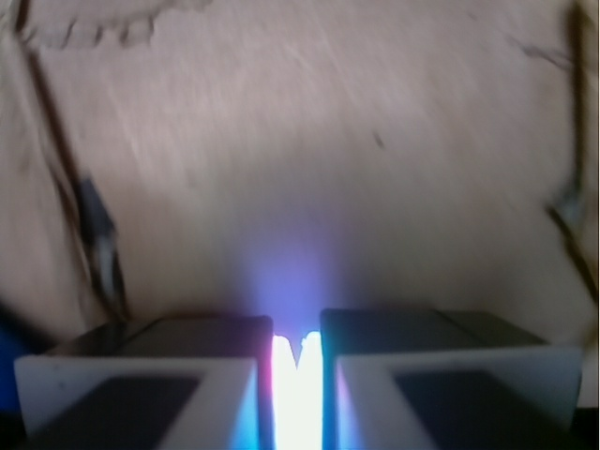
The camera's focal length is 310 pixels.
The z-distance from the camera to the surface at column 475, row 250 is 0.07 metres.
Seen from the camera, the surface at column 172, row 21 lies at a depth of 0.06 metres.
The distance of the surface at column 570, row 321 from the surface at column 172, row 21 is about 0.12 metres.
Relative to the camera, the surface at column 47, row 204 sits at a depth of 0.07 metres.
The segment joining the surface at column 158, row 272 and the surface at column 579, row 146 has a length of 0.11 metres.
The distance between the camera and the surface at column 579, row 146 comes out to 0.07 metres.
